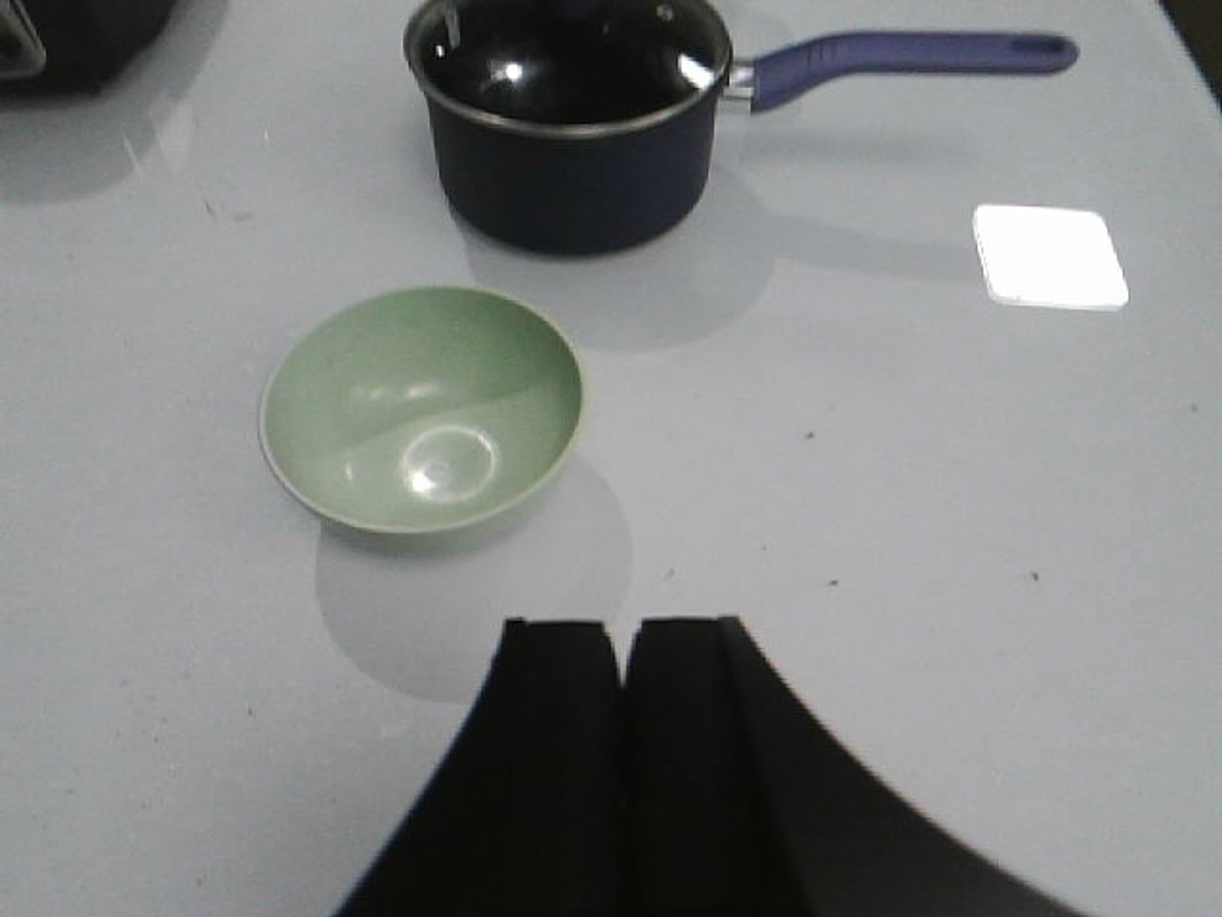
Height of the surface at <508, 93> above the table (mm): 68
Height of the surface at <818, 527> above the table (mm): 0
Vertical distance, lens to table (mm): 364
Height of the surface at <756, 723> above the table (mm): 275
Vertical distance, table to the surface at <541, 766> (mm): 278
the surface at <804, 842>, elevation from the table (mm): 286
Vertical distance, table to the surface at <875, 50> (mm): 97
